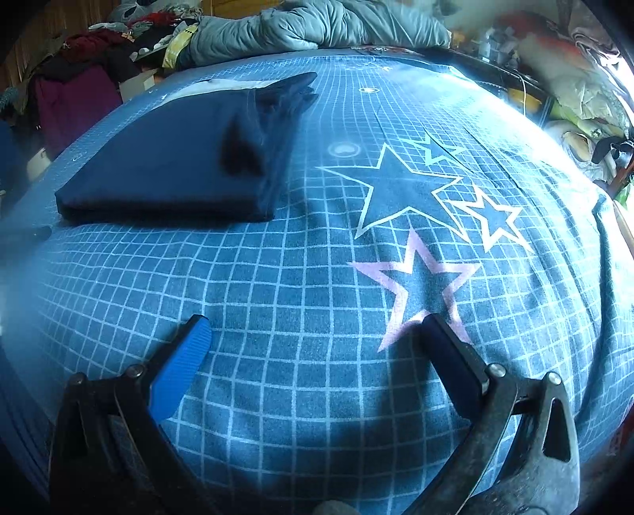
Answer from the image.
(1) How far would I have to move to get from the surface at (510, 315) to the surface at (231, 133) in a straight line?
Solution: 238 mm
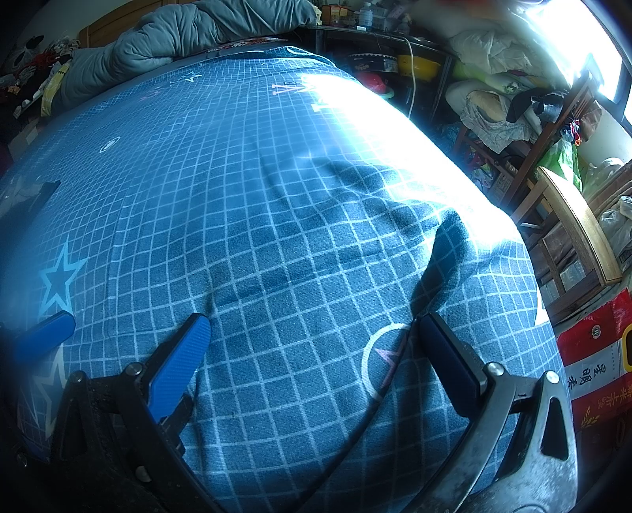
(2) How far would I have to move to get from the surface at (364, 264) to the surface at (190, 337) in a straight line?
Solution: 87 mm
